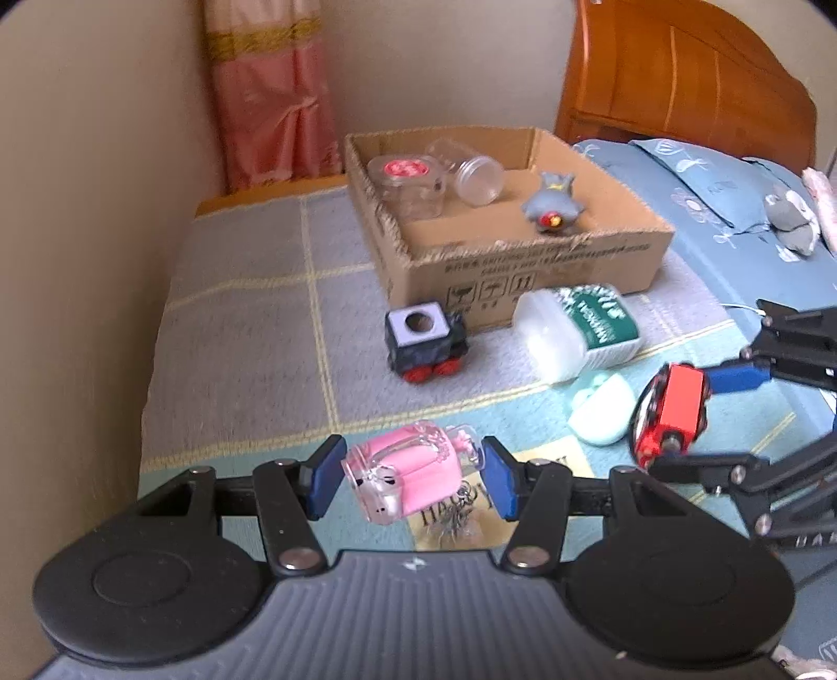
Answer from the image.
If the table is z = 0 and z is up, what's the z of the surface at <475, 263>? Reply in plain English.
Relative to the table, the height of the surface at <475, 263> is 0.070 m.
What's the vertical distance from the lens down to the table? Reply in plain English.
The lens's height over the table is 0.219 m.
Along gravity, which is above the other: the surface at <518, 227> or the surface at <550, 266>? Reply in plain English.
Of the surface at <518, 227> and the surface at <550, 266>, the surface at <550, 266> is higher.
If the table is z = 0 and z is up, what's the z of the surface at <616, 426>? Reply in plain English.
Relative to the table, the height of the surface at <616, 426> is 0.018 m.
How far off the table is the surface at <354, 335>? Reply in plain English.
The surface at <354, 335> is 0.000 m above the table.
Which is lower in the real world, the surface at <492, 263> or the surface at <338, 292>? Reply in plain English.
Of the surface at <492, 263> and the surface at <338, 292>, the surface at <338, 292> is lower.
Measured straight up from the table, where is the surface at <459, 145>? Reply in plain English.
The surface at <459, 145> is 0.046 m above the table.
